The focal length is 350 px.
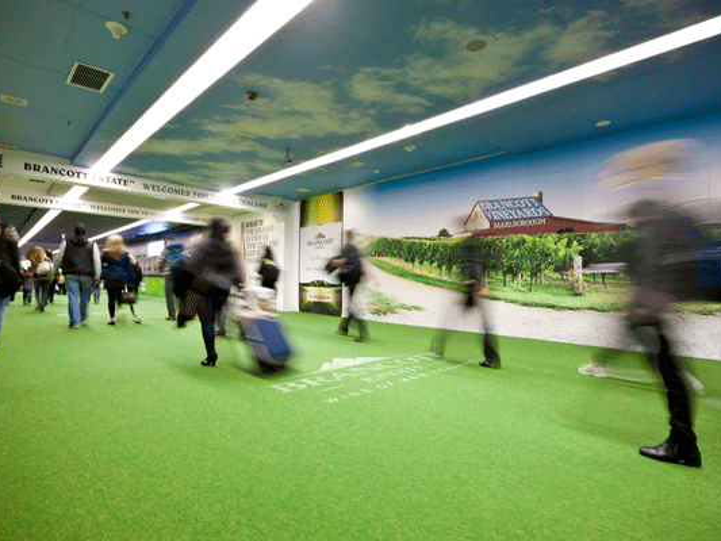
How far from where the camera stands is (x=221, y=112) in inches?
218

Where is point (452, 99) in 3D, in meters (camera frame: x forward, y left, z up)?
(5.06, -1.30, 2.43)

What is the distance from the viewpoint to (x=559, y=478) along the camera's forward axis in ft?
5.76

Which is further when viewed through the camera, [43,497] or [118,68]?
[118,68]

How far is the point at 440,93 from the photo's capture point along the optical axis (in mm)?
4928

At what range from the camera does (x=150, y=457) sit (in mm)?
1815

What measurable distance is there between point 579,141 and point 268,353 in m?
6.40

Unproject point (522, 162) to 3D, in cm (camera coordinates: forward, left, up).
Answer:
(697, -316, 210)

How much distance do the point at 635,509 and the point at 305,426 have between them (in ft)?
5.57

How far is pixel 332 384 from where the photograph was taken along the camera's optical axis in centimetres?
321

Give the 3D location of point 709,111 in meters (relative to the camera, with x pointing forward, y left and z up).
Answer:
(5.20, -5.02, 2.29)

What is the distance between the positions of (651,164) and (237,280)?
11.2ft

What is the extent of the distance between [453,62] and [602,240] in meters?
3.90

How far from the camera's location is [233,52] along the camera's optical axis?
4060 mm

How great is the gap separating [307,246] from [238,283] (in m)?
7.92

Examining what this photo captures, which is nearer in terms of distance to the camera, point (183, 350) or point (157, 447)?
point (157, 447)

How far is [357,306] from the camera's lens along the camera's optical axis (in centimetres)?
585

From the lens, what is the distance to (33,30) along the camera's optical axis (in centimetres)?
376

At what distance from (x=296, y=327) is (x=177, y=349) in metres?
2.80

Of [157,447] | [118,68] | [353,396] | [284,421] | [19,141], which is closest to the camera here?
[157,447]

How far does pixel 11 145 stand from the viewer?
704cm

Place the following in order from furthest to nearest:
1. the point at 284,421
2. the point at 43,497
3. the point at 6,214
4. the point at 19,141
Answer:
the point at 6,214, the point at 19,141, the point at 284,421, the point at 43,497

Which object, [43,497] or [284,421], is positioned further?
[284,421]
